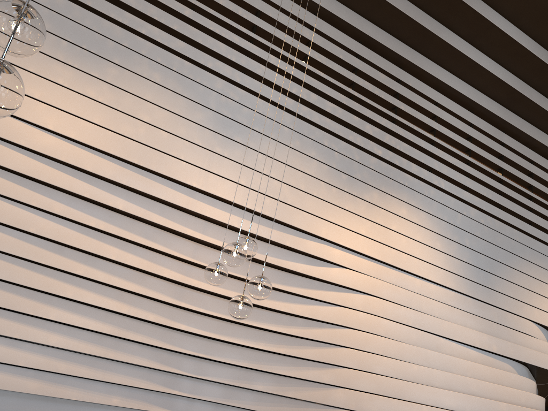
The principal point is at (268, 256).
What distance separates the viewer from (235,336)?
4269 mm

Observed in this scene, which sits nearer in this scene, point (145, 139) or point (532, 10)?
point (145, 139)

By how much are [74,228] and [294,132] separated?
2112mm

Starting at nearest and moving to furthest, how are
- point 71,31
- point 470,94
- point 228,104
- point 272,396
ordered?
point 71,31
point 228,104
point 272,396
point 470,94

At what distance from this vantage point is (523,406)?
4.74 metres

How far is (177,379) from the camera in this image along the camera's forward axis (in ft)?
13.9

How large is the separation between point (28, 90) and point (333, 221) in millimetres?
2684

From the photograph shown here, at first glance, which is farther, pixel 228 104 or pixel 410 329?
pixel 410 329

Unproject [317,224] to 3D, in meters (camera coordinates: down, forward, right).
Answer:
(-0.29, 4.33, 0.45)

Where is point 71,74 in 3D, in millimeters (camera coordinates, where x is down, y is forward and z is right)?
(-1342, 3482, -1451)

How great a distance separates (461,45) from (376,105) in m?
1.26

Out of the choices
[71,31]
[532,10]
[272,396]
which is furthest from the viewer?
[532,10]

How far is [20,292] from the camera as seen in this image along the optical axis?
3.34 meters

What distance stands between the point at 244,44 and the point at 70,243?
235 cm

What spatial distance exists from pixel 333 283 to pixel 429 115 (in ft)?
8.29

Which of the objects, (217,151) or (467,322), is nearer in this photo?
(217,151)

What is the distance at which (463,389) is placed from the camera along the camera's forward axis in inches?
180

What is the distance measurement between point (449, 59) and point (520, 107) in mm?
1270

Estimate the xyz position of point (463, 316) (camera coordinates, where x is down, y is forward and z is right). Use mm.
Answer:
(640, 5077, 2100)

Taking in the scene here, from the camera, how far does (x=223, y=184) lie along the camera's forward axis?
12.9 feet

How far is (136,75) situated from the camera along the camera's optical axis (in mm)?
3724

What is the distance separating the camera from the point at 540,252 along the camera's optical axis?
19.5 ft

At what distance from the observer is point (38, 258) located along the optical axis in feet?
11.0
